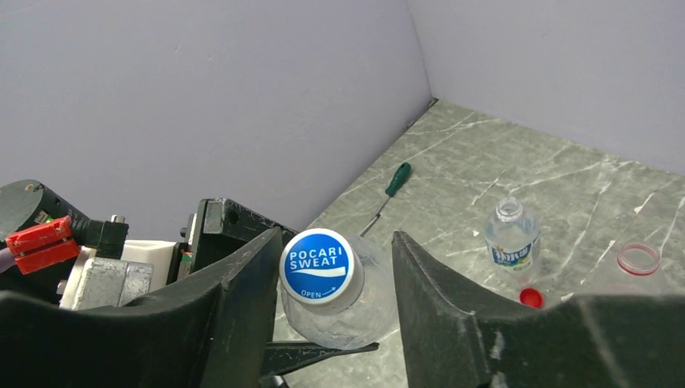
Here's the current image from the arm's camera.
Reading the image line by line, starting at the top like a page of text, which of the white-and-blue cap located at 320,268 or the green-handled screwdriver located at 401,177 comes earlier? the green-handled screwdriver
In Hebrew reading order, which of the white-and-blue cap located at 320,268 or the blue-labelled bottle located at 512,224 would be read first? the blue-labelled bottle
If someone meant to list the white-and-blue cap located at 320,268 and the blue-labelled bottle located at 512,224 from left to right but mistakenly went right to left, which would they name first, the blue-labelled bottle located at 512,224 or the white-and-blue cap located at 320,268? the blue-labelled bottle
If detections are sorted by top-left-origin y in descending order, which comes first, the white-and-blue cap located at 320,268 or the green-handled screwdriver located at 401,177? the white-and-blue cap
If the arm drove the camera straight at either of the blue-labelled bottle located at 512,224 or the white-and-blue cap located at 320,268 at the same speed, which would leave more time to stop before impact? the blue-labelled bottle
